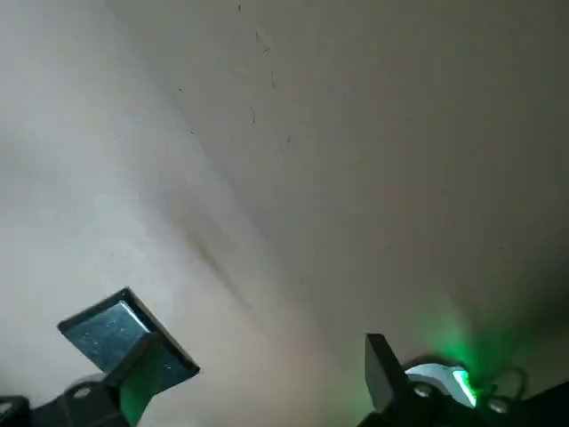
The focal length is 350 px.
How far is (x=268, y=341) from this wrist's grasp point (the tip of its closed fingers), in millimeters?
489

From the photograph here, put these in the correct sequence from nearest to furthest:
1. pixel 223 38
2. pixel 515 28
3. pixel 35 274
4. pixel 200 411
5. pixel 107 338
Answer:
pixel 223 38
pixel 515 28
pixel 35 274
pixel 107 338
pixel 200 411

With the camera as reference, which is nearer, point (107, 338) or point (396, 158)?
point (396, 158)

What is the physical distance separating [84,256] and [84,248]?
0.045 feet

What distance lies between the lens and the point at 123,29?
407 millimetres

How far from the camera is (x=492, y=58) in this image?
46.3 cm

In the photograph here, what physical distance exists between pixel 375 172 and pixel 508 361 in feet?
1.720

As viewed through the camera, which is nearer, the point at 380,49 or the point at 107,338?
the point at 380,49

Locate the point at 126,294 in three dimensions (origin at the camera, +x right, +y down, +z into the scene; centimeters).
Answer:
(-25.2, 12.5, 54.2)

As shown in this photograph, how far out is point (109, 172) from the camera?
0.469 metres

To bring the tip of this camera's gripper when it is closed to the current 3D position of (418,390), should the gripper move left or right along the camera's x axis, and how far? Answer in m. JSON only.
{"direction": "right", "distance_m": 0.046}

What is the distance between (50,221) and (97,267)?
93mm

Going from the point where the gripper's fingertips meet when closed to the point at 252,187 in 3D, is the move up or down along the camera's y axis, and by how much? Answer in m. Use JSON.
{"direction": "up", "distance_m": 0.095}

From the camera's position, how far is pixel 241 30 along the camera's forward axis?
1.378 feet

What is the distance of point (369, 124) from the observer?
0.482 metres

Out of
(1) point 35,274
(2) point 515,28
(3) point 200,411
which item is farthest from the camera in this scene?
(3) point 200,411

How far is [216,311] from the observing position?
577 mm

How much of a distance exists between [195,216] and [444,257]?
41.7 cm

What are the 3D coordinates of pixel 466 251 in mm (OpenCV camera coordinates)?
(307, 62, 583)

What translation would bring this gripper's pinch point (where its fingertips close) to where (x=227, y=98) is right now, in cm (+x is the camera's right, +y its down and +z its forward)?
(-6.8, -20.7, 29.3)

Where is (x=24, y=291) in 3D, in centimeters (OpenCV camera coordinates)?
(-40.2, 11.7, 52.5)

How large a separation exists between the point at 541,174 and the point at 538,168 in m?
0.014

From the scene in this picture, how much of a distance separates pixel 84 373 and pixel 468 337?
2.330 ft

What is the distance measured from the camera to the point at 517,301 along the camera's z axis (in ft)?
2.096

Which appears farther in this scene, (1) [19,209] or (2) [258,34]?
(1) [19,209]

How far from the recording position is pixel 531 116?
0.501 metres

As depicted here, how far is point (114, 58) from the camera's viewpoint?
16.42 inches
